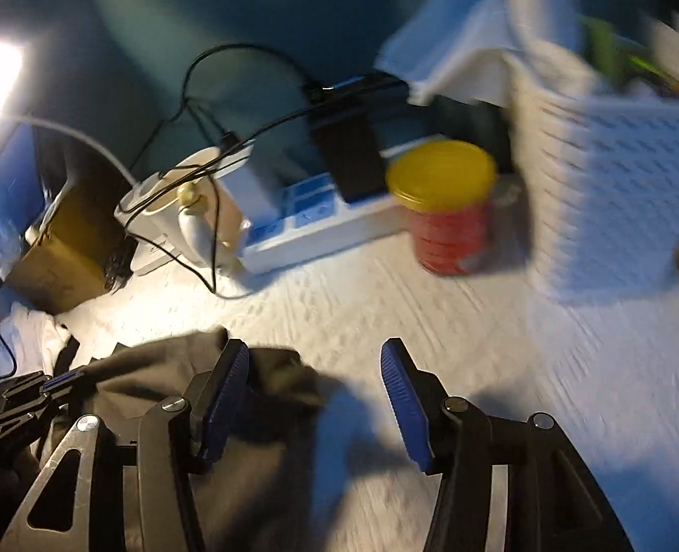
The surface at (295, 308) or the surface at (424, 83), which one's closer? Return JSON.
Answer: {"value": "surface at (424, 83)"}
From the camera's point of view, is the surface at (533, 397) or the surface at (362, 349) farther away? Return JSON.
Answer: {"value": "surface at (362, 349)"}
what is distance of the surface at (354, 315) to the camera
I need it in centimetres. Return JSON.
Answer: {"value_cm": 19.8}
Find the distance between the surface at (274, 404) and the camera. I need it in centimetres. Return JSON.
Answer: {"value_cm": 16.0}
